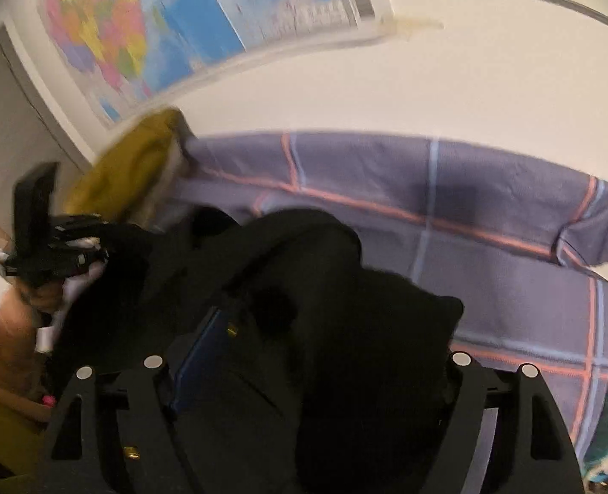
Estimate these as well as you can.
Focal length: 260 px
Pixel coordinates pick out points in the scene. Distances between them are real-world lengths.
For the log: distance between the spot at [194, 112] and the spot at [208, 44]? Answer: About 144 mm
Let me check the distance from the spot at [274, 197] to the spot at [269, 39]. Answer: About 185 mm
What's the depth to the spot at [274, 197]? Answer: About 315 mm
Depth estimate for the spot at [208, 44], please. Answer: About 225 mm
